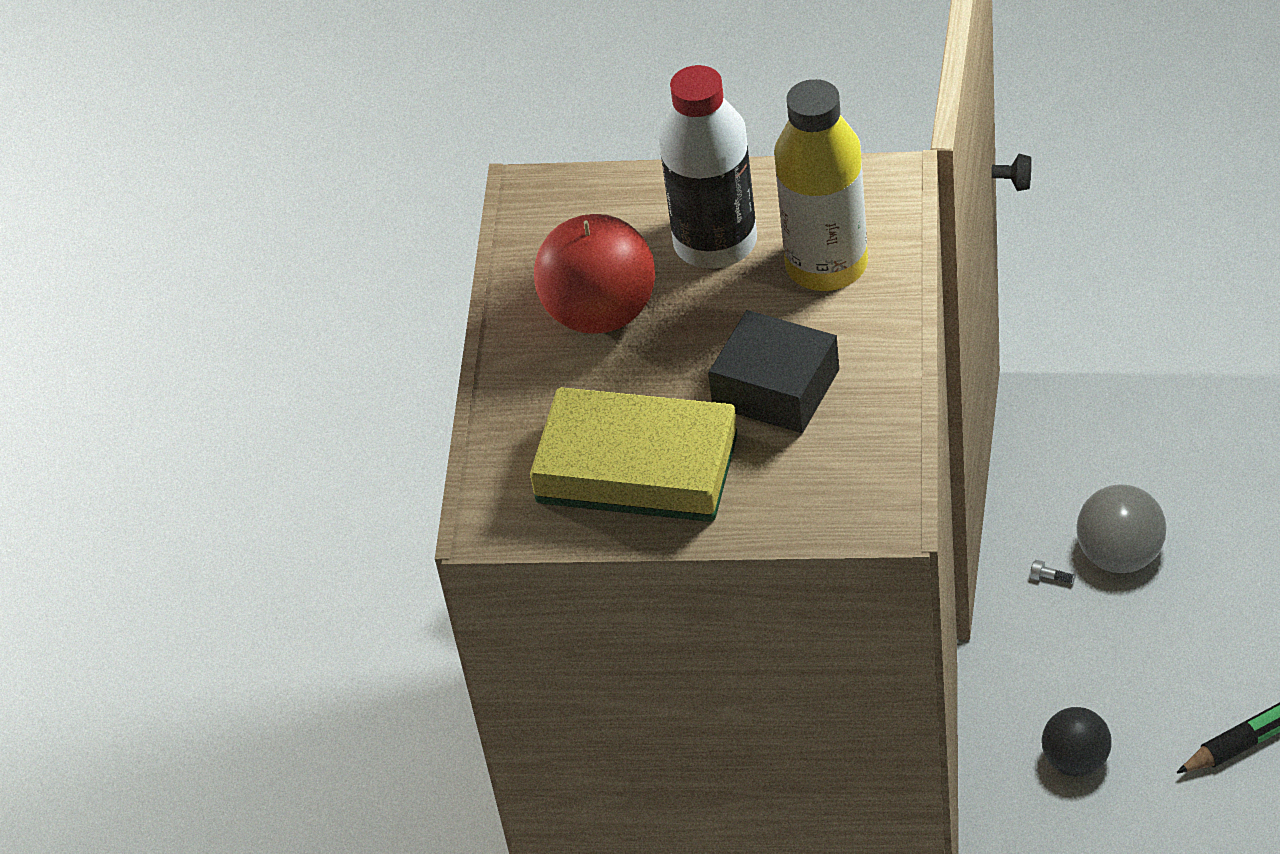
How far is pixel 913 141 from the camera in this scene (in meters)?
2.573

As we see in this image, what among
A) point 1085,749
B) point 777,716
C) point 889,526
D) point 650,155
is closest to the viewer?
point 889,526

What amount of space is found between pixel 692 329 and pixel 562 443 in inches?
5.11

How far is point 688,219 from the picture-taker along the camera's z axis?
1.763 metres

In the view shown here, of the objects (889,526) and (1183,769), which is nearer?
(889,526)

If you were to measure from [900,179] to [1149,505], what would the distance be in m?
0.490

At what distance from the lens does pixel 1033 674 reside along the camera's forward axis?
219.2cm

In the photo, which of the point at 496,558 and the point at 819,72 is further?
the point at 819,72

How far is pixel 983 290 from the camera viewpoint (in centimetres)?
215.9

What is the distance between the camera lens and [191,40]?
2761 mm

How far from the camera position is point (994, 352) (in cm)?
231.2

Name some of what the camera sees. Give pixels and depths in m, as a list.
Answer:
- ball (1121, 528): 2.197 m

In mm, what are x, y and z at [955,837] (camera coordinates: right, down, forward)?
(212, 275, 1993)

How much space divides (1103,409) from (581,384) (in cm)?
73.2

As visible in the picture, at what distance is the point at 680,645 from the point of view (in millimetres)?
1705

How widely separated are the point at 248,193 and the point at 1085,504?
0.827 meters

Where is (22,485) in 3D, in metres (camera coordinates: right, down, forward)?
(-0.503, 0.048, 2.420)

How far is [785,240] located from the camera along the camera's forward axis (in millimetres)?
1757
